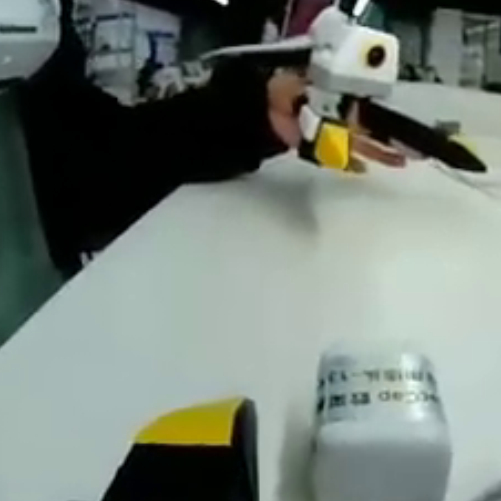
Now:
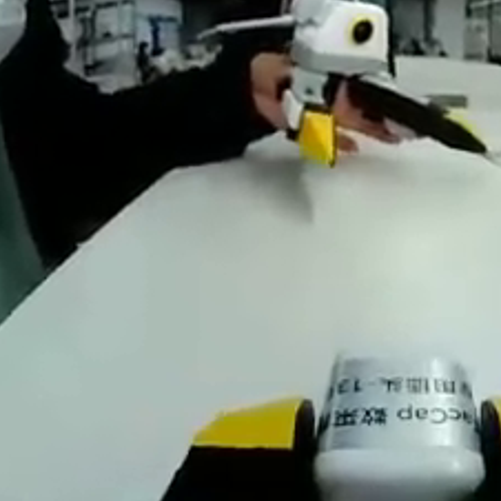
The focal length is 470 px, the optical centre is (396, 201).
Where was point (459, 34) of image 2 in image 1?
[455, 60]
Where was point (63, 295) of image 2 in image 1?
[86, 298]
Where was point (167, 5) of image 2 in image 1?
[166, 21]
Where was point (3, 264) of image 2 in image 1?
[21, 266]
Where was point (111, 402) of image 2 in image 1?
[138, 390]
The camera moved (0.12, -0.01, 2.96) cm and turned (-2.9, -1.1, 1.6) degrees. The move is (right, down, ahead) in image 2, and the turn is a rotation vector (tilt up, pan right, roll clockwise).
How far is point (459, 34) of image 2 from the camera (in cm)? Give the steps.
In image 1: (455, 60)
Lens distortion: too large to triangulate
Estimated depth ≈ 589.0 cm
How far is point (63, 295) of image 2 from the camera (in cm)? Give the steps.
In image 1: (86, 298)
Lens distortion: too large to triangulate
Estimated depth ≈ 17.8 cm
